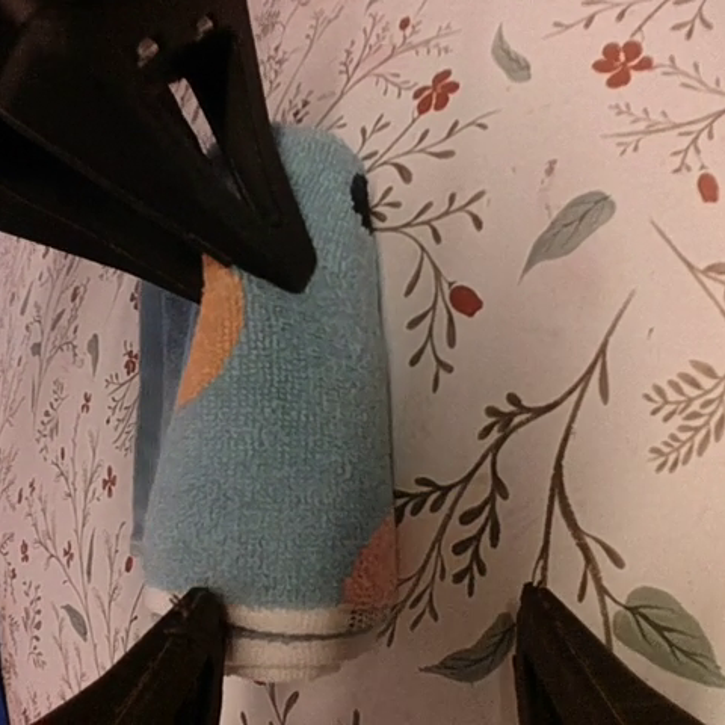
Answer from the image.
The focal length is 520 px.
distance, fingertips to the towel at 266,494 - 3.2 cm.
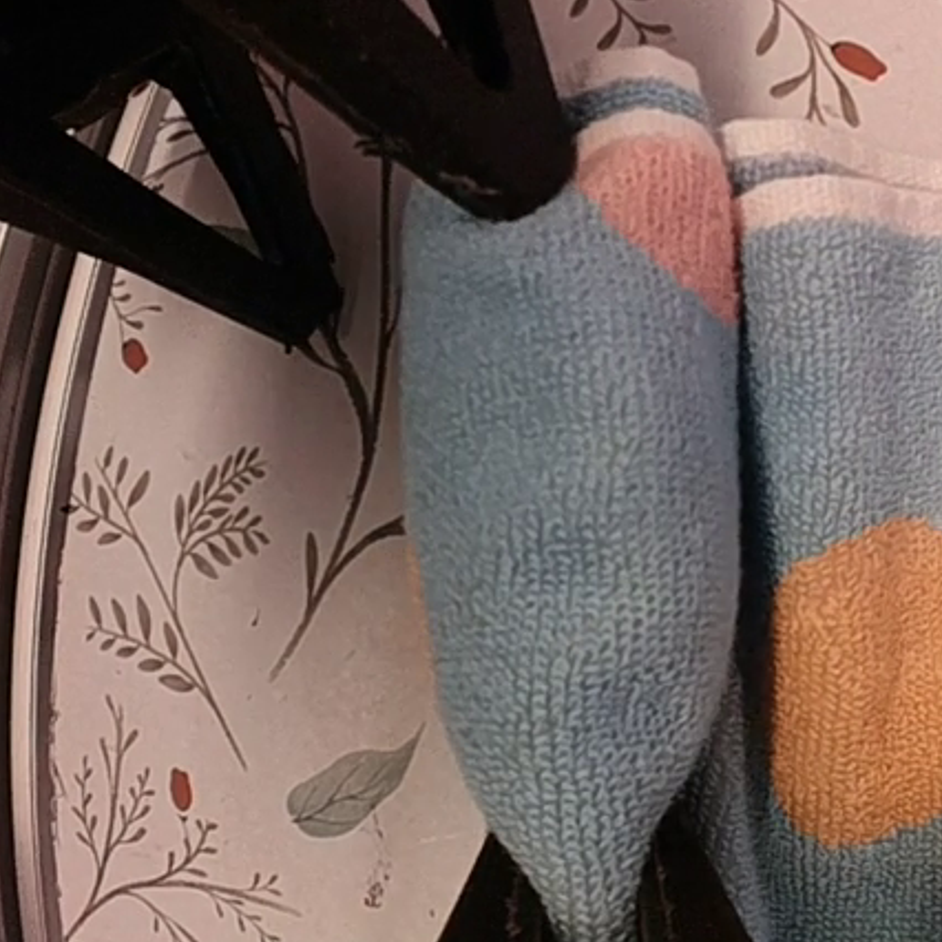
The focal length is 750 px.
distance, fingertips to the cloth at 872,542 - 5.2 cm.
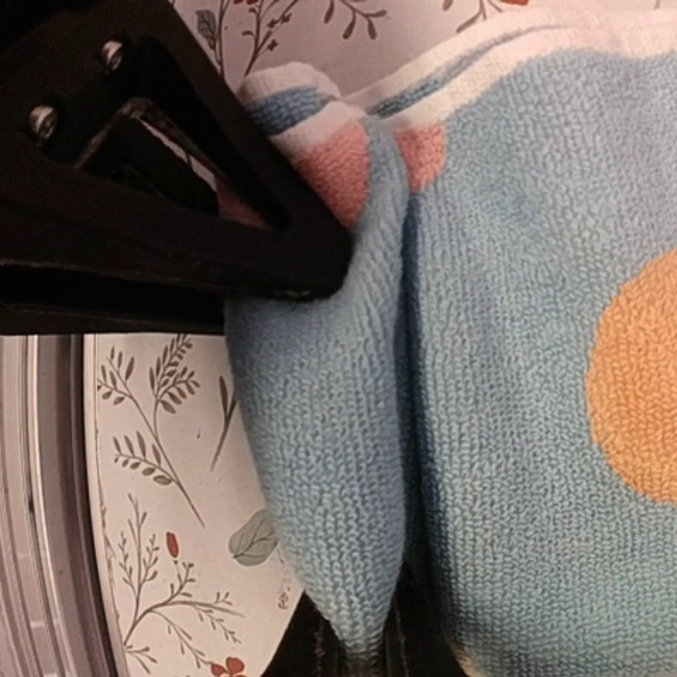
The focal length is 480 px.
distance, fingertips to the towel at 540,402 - 5.2 cm.
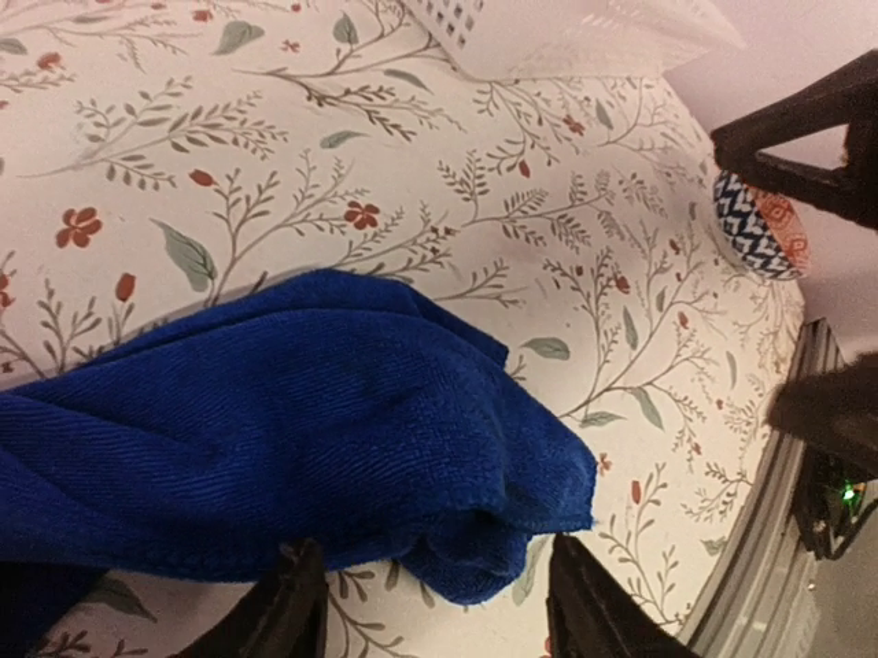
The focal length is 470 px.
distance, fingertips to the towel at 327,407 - 4.4 cm.
